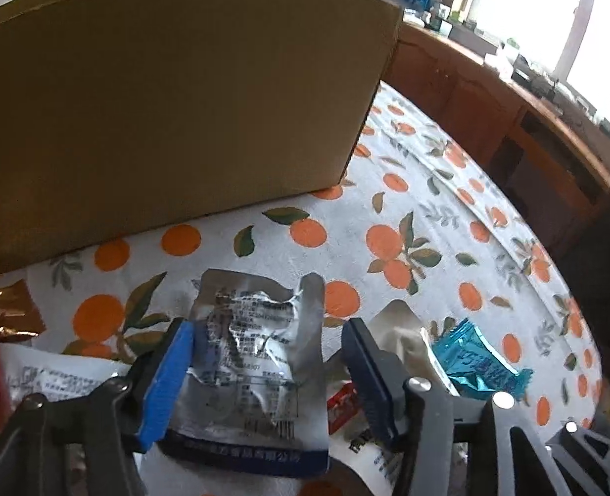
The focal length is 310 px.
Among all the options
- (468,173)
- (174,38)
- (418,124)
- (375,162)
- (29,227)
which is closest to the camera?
(174,38)

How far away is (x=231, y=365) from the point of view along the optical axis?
10.1 centimetres

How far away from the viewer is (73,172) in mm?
93

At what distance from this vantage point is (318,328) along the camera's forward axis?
4.51 inches

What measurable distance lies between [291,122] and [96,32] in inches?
3.70

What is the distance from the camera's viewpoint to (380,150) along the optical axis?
0.244 metres

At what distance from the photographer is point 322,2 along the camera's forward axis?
0.283 feet

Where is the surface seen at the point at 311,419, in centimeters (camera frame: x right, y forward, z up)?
(0.4, 9.8, -6.2)

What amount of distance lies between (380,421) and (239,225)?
4.89 inches

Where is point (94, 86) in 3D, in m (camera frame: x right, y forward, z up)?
(-0.068, 0.072, 0.054)

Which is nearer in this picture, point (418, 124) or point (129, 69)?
point (129, 69)

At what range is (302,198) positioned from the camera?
0.614ft

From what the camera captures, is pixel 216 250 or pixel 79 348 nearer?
pixel 79 348

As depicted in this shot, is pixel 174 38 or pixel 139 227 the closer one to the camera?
pixel 174 38

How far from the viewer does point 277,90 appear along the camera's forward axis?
11.4 cm

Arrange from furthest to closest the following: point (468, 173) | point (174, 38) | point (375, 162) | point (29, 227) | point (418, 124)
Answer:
point (418, 124), point (468, 173), point (375, 162), point (29, 227), point (174, 38)

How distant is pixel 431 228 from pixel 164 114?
17.9cm

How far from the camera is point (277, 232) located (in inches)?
6.60

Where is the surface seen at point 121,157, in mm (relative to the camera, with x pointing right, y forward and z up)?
(-73, 102, 37)

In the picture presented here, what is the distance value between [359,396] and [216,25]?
0.132 meters

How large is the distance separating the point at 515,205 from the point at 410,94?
786 millimetres

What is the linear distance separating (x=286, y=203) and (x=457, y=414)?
14.5cm

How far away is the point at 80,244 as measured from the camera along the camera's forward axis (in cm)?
12.7
